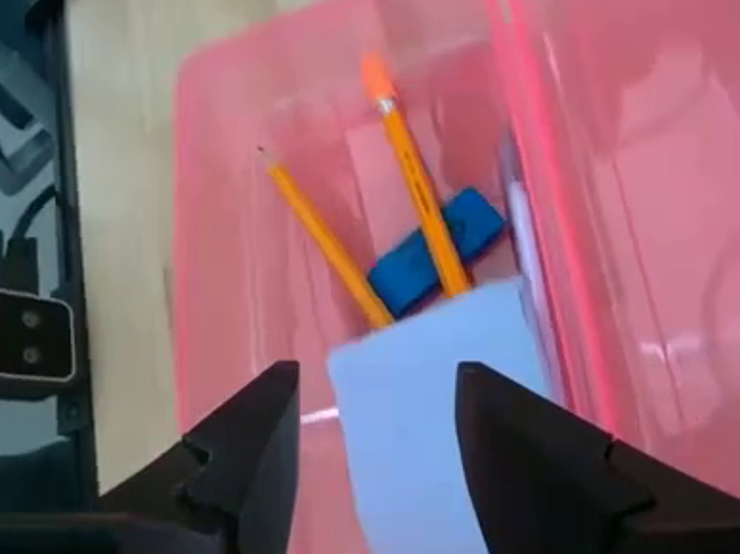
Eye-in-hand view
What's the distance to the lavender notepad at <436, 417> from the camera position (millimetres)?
Depth: 184 mm.

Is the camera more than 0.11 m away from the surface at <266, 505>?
no

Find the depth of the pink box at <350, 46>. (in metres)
The depth is 0.267 m.

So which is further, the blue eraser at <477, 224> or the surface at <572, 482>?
The blue eraser at <477, 224>, by depth.

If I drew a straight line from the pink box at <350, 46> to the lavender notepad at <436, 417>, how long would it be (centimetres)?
Looks like 16.5 cm.

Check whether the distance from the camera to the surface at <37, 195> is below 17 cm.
no

